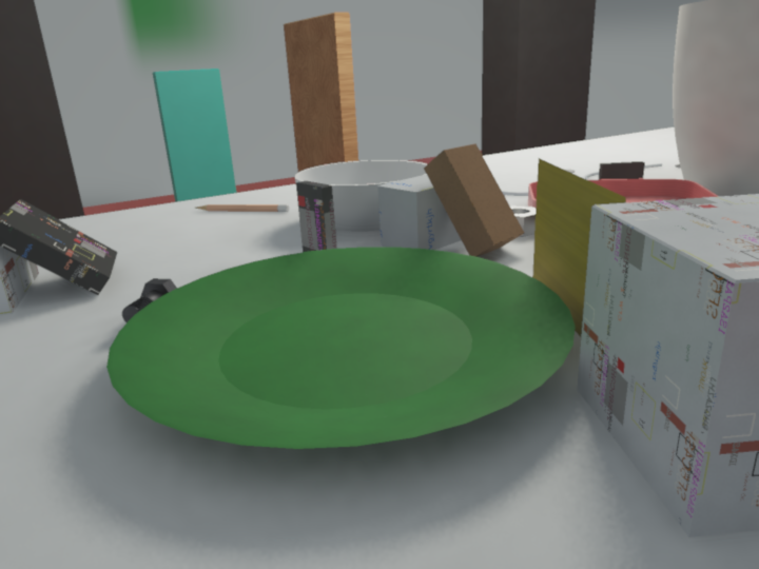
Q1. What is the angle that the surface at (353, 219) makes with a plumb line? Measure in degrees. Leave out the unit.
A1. 40

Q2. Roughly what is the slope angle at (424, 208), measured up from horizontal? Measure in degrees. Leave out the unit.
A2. 90

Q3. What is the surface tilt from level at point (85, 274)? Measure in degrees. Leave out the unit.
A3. 90

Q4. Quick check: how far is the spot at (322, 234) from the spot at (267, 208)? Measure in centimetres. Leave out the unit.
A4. 22

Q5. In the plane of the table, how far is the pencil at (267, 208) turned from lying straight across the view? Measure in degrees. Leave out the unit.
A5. 13

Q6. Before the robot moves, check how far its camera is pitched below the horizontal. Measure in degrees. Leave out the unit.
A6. 21

